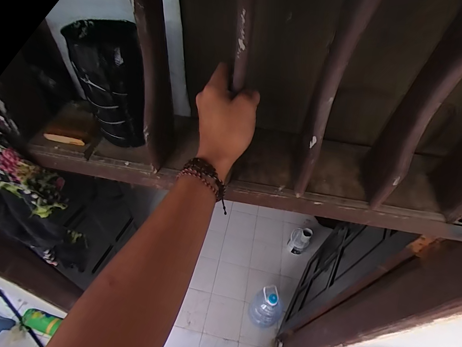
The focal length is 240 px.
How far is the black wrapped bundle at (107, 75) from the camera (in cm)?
34.0
